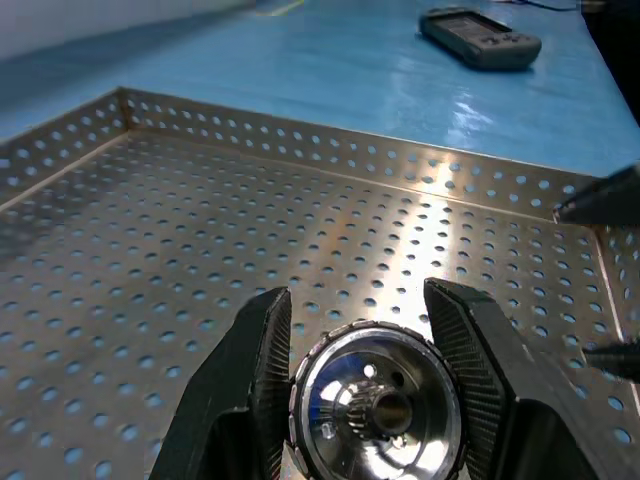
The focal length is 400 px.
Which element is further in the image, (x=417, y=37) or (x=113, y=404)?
(x=417, y=37)

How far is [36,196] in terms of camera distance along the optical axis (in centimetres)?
27.4

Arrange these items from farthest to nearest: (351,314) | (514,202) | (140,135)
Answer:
(140,135)
(514,202)
(351,314)

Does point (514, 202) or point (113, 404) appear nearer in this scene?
point (113, 404)

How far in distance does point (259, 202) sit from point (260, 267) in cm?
6.4

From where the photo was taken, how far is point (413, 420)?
0.249ft

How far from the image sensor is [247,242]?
250 mm

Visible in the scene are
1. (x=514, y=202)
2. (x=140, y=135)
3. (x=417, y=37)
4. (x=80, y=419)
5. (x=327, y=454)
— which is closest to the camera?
(x=327, y=454)

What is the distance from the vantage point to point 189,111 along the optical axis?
0.329 meters

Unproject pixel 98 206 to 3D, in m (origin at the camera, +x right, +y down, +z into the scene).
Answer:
(-0.154, -0.026, 0.271)

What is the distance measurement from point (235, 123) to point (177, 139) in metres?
0.061

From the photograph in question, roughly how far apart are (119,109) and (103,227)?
0.138 m

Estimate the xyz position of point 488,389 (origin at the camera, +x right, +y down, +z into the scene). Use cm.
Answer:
(2.7, 2.4, 6.5)

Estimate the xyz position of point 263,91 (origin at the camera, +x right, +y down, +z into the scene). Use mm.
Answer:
(-62, -164, 421)

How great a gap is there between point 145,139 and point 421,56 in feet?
1.236

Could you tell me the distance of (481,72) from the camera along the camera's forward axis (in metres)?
0.485

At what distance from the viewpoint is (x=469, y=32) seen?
518 mm

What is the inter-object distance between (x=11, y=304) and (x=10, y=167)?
109mm

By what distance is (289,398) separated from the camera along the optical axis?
0.082 meters

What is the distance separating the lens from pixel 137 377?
0.591ft

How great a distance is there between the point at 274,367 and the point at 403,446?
2.9 centimetres

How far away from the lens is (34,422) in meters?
0.163

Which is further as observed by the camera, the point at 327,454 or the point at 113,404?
the point at 113,404
